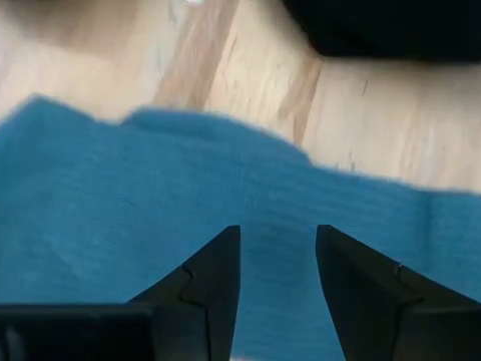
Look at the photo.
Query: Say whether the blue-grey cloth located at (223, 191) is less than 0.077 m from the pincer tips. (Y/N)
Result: Y
